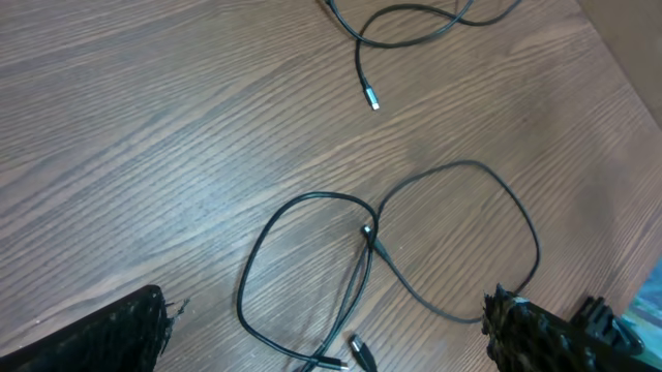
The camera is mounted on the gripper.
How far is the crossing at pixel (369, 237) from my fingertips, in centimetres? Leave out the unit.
29.1
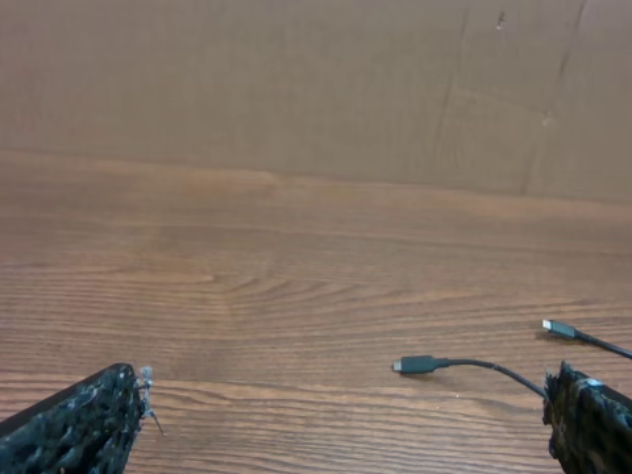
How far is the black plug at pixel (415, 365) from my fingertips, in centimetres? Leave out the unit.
23.4
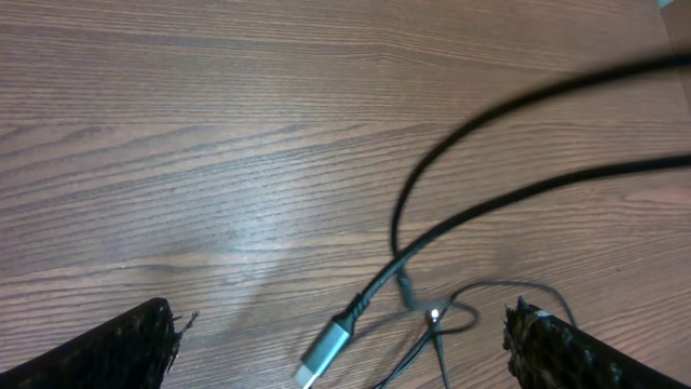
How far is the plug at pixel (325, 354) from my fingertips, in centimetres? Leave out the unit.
27.2
